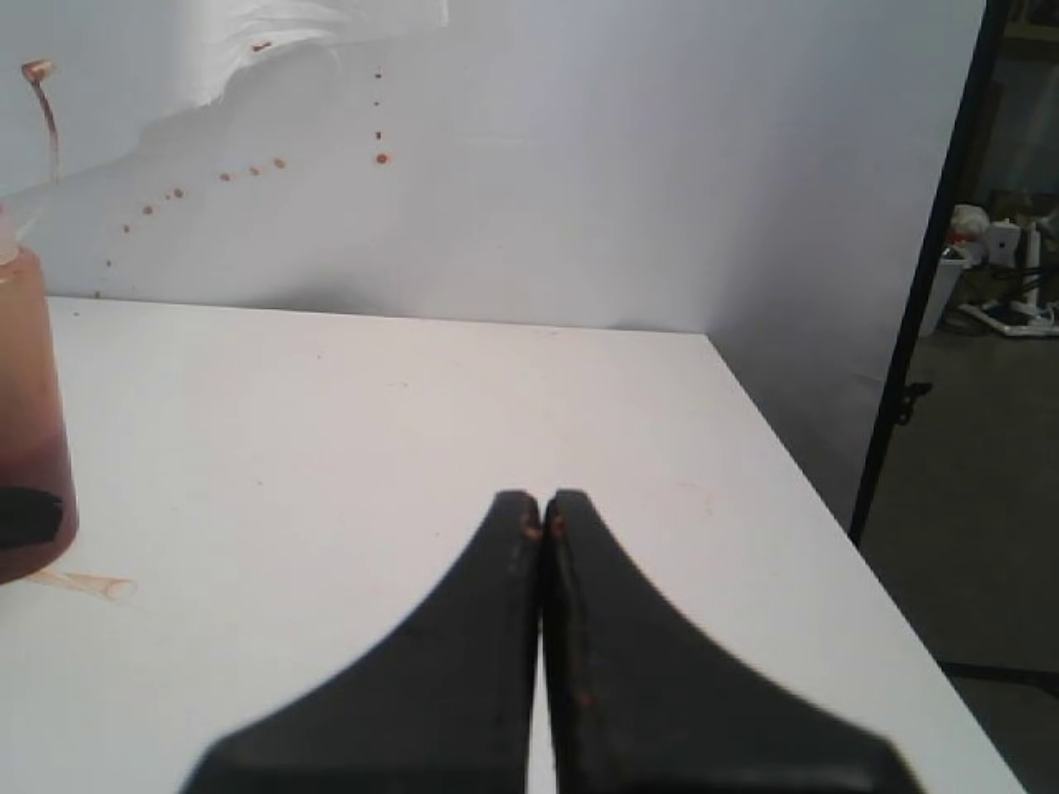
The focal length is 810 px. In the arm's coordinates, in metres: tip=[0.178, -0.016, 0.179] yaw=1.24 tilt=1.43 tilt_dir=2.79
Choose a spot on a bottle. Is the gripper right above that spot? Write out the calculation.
Bottle: at (25, 416)
Going straight down, the gripper lands: below the image
Error right in the image ≈ -0.181 m
Error up in the image ≈ 0.180 m
Image right, in the arm's axes = (cos(yaw), sin(yaw)) = (cos(1.24), sin(1.24)) = (0.325, 0.946)
Image up, in the arm's axes = (-sin(yaw), cos(yaw)) = (-0.946, 0.325)
Move = error right × image right + error up × image up = -0.181 × (0.325, 0.946) + 0.180 × (-0.946, 0.325) = (-0.229, -0.113) m
Goal = tip + move = (0.178, -0.016) + (-0.229, -0.113) = (-0.051, -0.129) m
Distance to move = √((-0.229)² + (-0.113)²) = 0.255 m
Lined up (within 0.02 m)? 0.255 ≥ 0.02, so no
